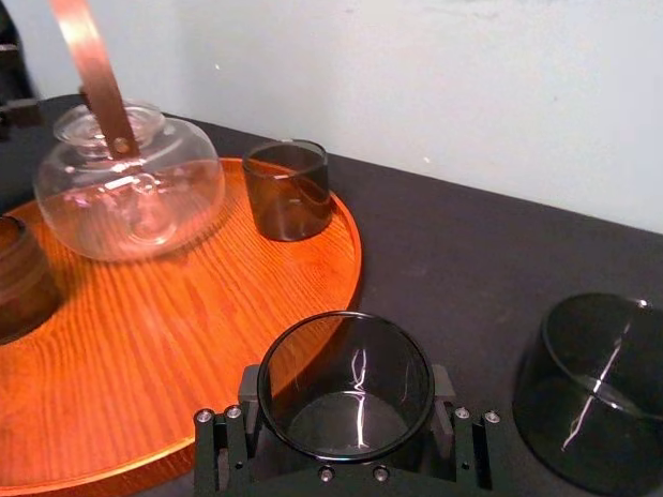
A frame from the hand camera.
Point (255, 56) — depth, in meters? 0.490 meters
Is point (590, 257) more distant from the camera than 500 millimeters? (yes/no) No
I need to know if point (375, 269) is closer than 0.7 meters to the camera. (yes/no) Yes
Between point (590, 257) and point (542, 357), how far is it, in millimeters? 169 millimeters
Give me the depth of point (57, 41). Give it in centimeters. 75.0 centimeters
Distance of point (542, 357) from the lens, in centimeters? 17.1 centimeters
